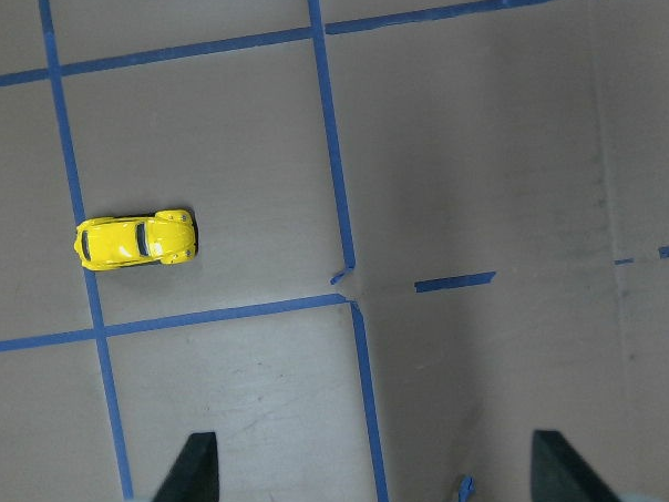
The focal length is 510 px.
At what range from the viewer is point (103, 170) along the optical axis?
1.579ft

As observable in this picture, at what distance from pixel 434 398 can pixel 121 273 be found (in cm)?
32.0

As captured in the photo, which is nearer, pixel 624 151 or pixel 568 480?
pixel 568 480

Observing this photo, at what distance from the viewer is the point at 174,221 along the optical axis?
46.1cm

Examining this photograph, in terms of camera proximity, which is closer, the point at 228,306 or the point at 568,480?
the point at 568,480

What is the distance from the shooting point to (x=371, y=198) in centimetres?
47.4

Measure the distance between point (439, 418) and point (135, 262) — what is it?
0.316 metres

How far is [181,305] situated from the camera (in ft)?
1.602

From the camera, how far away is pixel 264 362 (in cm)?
48.8

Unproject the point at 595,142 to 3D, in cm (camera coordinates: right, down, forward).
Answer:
(23.7, -9.9, 46.2)

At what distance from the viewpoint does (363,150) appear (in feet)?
1.544

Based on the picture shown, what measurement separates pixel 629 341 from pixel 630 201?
0.131 metres

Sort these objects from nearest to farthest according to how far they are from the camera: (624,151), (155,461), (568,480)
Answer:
1. (568,480)
2. (624,151)
3. (155,461)

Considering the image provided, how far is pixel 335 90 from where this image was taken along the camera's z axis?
468 millimetres

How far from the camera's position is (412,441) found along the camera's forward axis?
1.602 ft

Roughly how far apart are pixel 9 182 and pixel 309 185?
283mm

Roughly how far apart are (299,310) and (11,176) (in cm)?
29.9

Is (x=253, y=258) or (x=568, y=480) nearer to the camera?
(x=568, y=480)

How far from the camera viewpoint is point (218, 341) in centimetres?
48.9

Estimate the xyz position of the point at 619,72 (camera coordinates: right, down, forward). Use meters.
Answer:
(0.256, -0.161, 0.457)

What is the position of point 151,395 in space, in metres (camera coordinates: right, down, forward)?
(-0.176, 0.138, 0.494)

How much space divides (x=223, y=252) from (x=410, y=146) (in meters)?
0.200

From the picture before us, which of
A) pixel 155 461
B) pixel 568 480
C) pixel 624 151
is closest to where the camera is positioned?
pixel 568 480
